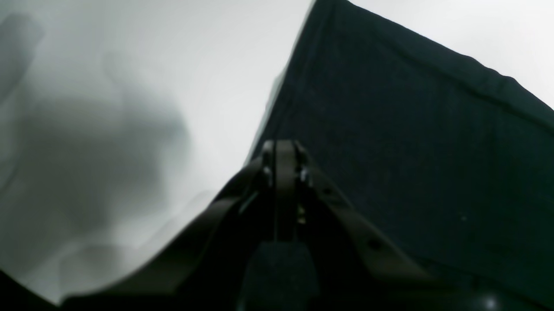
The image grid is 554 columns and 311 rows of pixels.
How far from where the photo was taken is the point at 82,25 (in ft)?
0.77

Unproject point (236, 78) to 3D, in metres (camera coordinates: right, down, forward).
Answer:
(-0.044, -0.078, 0.229)

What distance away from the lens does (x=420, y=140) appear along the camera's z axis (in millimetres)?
231

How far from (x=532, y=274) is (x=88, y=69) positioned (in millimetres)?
465

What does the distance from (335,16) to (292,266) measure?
25.3 cm

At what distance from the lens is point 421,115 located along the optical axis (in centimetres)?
23.7

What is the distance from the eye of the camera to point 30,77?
217 millimetres

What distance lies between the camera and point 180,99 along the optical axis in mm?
221

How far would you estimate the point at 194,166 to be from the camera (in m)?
0.21

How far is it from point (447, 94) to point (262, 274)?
0.834 feet

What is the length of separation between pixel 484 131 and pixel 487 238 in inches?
4.21

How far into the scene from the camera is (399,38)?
0.829 ft

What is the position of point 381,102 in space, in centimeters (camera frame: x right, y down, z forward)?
(10.0, -5.6, 23.5)

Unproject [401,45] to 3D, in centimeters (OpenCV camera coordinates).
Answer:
(12.8, -12.2, 25.1)

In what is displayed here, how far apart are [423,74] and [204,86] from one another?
226 mm

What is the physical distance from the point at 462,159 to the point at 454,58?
111mm

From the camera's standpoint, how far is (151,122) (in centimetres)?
21.5

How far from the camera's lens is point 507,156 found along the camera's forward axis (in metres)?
0.24
